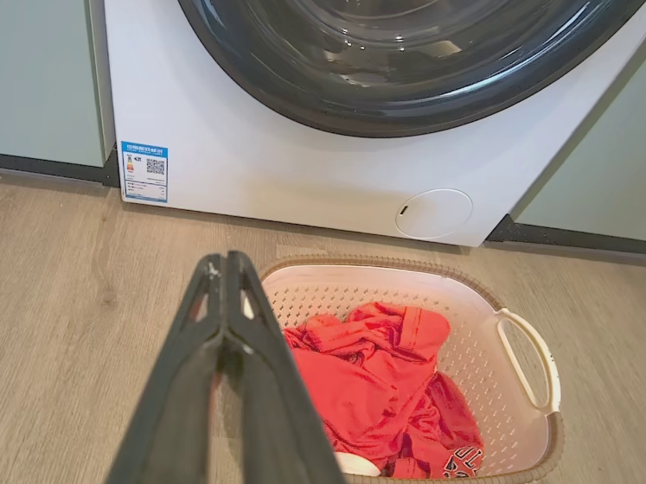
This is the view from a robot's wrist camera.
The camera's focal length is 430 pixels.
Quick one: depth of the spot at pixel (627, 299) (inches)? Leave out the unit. 33.1
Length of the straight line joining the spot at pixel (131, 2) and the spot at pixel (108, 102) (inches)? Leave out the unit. 6.0
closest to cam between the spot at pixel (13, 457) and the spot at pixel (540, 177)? spot at pixel (13, 457)
